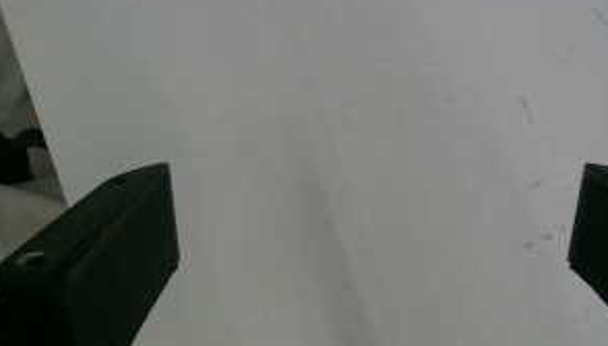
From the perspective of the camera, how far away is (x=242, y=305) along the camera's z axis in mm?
224

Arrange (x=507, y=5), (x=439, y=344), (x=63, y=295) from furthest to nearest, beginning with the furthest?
(x=507, y=5) → (x=439, y=344) → (x=63, y=295)

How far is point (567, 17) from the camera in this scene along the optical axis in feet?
0.79

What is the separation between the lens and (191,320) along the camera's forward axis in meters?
0.22

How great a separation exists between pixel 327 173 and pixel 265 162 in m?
0.03

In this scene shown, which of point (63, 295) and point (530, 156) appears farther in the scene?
point (530, 156)

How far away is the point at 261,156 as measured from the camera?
0.760ft

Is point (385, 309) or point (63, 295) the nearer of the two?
point (63, 295)

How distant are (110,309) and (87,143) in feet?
0.59

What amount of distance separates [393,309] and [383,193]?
0.06m

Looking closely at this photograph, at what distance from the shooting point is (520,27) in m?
0.24

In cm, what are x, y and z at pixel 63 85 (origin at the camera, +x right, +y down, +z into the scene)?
(-12.3, -4.5, 23.6)

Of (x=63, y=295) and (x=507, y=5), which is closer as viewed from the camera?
(x=63, y=295)

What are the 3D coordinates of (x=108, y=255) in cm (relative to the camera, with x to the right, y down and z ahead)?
(-3.0, 1.3, 7.2)

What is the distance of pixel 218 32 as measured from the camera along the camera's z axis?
0.24m

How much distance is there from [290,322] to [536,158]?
0.15m

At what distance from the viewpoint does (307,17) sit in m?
0.24

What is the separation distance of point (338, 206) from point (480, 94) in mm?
98

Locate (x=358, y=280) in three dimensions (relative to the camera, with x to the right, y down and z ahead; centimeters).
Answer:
(2.8, 5.3, 22.5)

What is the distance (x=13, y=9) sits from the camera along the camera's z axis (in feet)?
0.79

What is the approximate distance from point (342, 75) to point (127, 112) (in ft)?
0.37

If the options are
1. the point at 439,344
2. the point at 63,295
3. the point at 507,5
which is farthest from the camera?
the point at 507,5

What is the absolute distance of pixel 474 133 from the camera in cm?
23.3
